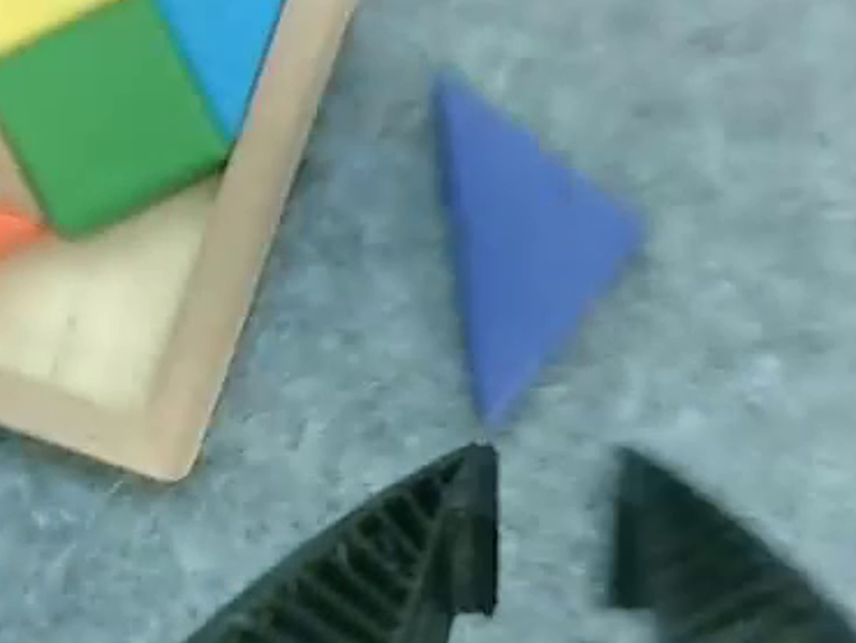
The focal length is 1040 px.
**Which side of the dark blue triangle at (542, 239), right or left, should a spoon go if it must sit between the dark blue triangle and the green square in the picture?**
left

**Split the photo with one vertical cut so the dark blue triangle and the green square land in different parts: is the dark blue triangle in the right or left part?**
right

